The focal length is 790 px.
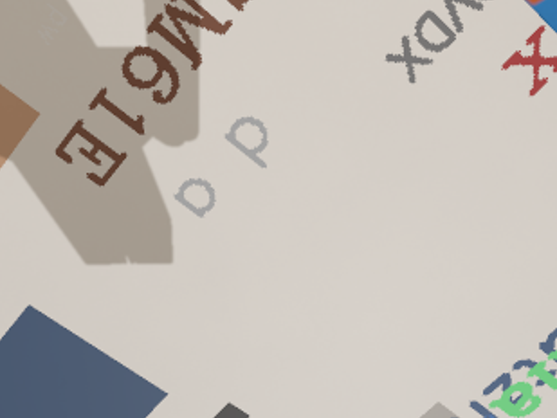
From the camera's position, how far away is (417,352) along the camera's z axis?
16.8cm

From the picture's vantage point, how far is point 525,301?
6.50 inches

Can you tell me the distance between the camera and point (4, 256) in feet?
0.498

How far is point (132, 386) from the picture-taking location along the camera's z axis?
166 mm

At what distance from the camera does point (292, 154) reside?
149mm

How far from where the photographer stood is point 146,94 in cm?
14.2
